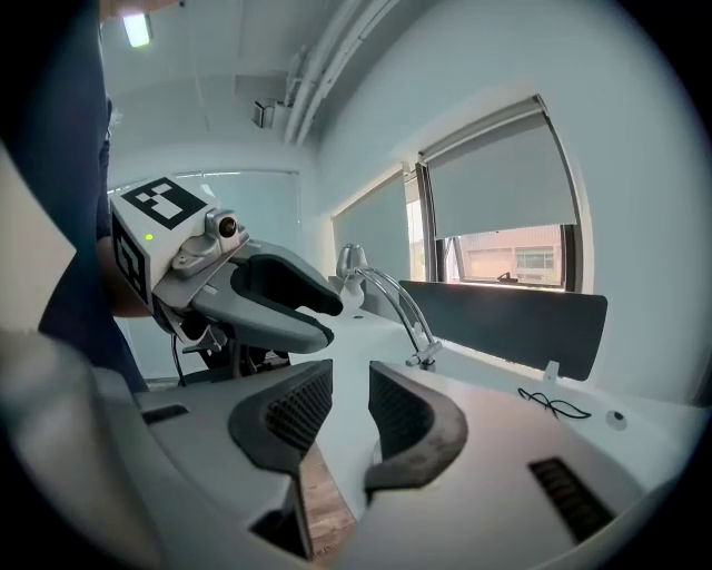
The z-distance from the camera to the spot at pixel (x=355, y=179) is 50 inches.
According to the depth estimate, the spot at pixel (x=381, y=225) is 50 inches from the camera.
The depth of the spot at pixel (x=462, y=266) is 44 inches.
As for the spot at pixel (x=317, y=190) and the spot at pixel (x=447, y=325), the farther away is the spot at pixel (x=317, y=190).
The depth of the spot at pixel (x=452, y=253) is 43 inches.
